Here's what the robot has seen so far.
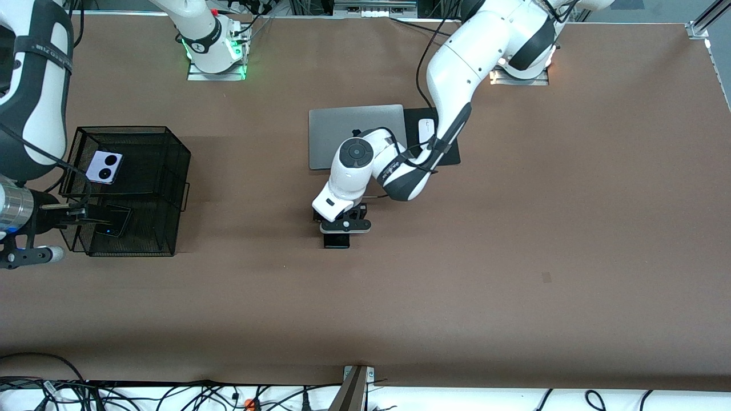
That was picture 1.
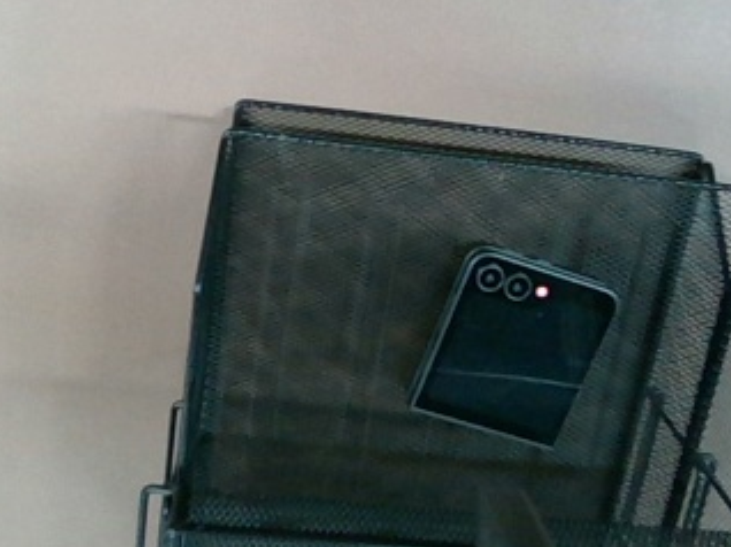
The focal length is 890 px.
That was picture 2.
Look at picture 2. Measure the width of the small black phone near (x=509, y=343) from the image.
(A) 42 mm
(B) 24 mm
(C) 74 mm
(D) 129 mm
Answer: (C)
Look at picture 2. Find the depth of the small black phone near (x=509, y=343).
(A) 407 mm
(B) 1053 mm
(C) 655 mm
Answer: (A)
